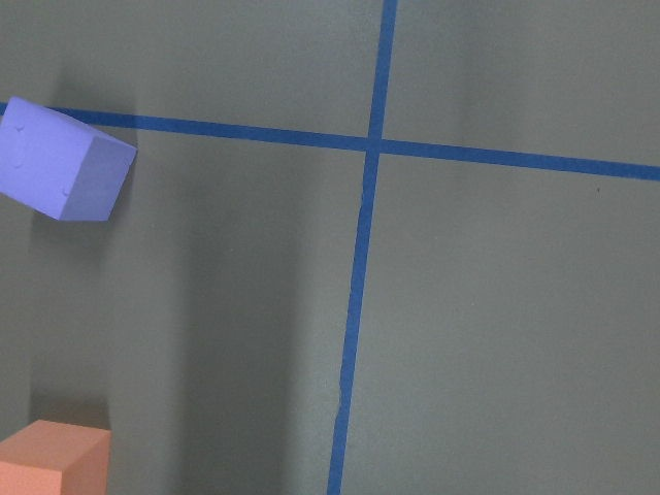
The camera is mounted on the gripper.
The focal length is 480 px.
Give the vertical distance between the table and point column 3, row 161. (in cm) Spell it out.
six centimetres
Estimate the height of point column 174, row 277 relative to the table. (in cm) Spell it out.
zero centimetres
